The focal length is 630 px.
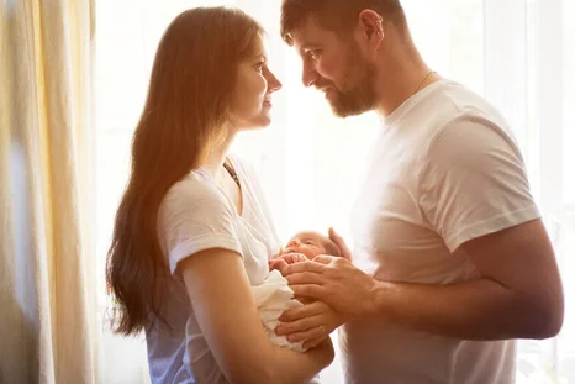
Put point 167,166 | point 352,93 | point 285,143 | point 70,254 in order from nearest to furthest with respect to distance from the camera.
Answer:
1. point 167,166
2. point 352,93
3. point 70,254
4. point 285,143

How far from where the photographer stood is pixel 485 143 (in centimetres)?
112

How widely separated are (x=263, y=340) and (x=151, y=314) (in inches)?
10.6

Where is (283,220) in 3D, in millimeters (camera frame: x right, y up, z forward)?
(-13, -91, 2027)

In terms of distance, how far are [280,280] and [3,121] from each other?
0.93 metres

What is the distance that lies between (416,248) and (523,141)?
1.06 m

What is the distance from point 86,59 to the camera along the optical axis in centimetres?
178

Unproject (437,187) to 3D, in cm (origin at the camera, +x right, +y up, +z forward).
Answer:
(27, 1, 115)

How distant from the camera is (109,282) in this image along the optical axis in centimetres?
129

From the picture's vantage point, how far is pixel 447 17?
2.03 metres

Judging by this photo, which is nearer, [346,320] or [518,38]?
[346,320]

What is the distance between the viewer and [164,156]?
1170mm

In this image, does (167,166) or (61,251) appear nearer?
(167,166)

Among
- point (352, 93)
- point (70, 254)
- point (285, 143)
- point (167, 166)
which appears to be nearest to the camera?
point (167, 166)

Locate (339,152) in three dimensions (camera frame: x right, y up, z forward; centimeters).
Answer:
(17, 13, 201)

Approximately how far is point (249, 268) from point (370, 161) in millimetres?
386

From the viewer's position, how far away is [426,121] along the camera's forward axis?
48.6 inches

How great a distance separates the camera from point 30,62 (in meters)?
1.65

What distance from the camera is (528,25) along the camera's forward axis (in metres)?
2.05

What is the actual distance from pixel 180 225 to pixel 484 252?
533mm

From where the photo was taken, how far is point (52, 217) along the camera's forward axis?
5.73ft

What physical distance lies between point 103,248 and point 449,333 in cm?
120

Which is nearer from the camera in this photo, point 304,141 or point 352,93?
point 352,93
